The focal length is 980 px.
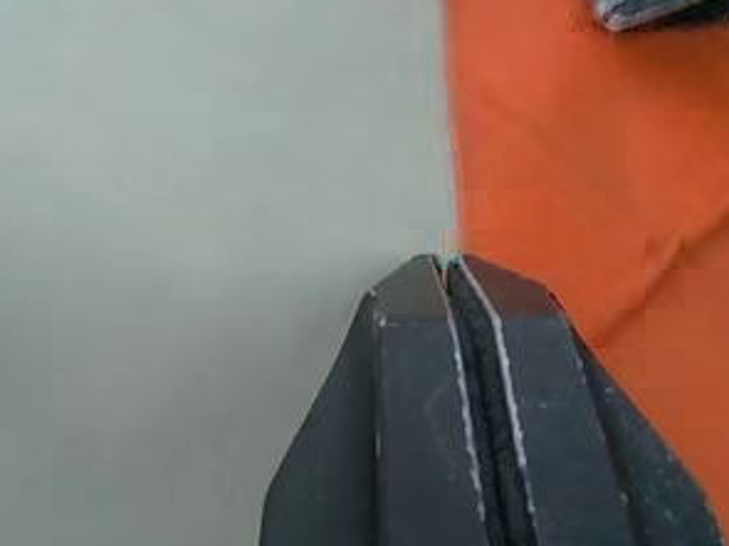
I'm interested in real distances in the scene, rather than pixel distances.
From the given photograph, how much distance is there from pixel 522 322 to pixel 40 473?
0.045 meters

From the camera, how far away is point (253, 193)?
10.6 centimetres

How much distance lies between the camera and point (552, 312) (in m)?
0.075

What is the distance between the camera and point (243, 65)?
113 millimetres

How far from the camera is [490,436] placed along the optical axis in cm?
6.7

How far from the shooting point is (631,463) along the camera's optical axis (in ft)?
0.217

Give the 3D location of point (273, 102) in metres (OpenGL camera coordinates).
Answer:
(-0.011, 0.020, -0.112)

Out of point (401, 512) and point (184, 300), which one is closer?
point (401, 512)

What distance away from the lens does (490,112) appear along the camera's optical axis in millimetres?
115

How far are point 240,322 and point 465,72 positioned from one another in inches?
1.70

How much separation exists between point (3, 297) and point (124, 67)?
31 mm

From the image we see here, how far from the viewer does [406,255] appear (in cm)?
10.6

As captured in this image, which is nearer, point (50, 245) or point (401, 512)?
point (401, 512)

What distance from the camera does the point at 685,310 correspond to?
110 mm

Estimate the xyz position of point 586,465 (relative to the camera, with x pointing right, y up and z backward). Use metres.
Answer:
(0.015, -0.013, -0.064)

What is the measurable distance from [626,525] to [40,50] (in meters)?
0.080

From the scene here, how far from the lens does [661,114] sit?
119mm

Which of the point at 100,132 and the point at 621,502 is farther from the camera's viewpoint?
the point at 100,132

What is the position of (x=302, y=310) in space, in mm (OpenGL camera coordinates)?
(-6, -4, -101)

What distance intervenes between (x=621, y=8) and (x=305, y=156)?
0.140 feet
